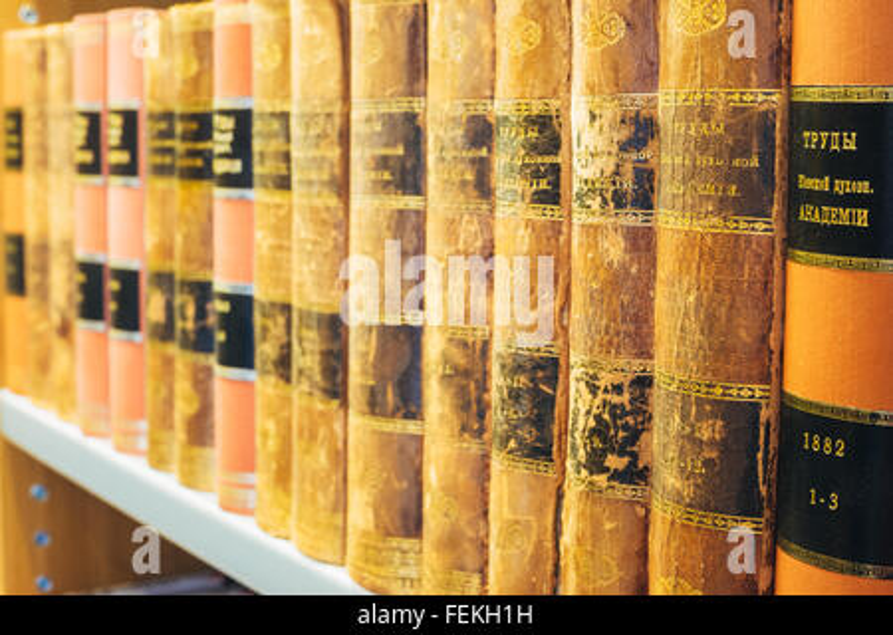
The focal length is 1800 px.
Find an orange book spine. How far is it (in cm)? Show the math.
Location: (127, 223)
Endpoints: (127, 8), (127, 453)
Size in the image = 453 - 8 = 445 px
True size: about 22.9 cm
Depth = focal length * true size / size in the image = 1800 * 22.9 / 445 = 92.6 cm
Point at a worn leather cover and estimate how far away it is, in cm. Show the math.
Location: (161, 251)
Endpoints: (161, 12), (161, 469)
Size in the image = 469 - 12 = 457 px
True size: about 22.9 cm
Depth = focal length * true size / size in the image = 1800 * 22.9 / 457 = 90.2 cm
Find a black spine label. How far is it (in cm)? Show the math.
Location: (235, 330)
Endpoints: (231, 292), (237, 370)
Size in the image = sqrt((237 - 231)^2 + (370 - 292)^2) = 78 px
True size: about 3.6 cm
Depth = focal length * true size / size in the image = 1800 * 3.6 / 78 = 83.1 cm
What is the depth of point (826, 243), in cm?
61.7
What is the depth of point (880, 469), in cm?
61.5
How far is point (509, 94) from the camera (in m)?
0.684
